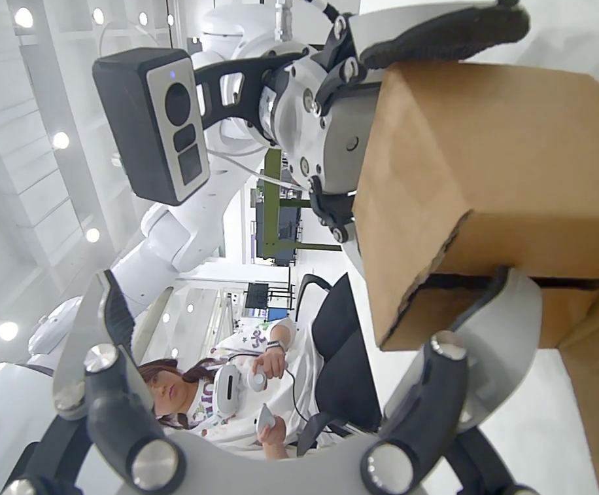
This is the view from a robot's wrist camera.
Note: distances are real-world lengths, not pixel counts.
Measured point to point, pixel (x=541, y=408) and pixel (x=87, y=173) are 5.68 meters apart.
From where the picture was taken, pixel (x=87, y=173) is about 4.56 meters away.
Comparing how far pixel (x=118, y=7) and pixel (x=220, y=403) are from the camera, the nearer is pixel (x=220, y=403).
In terms of distance to the camera, between pixel (x=14, y=100) and pixel (x=226, y=304) the larger belongs to pixel (x=226, y=304).
Measured from the camera, the farther of pixel (x=541, y=408) and pixel (x=380, y=466) is pixel (x=541, y=408).
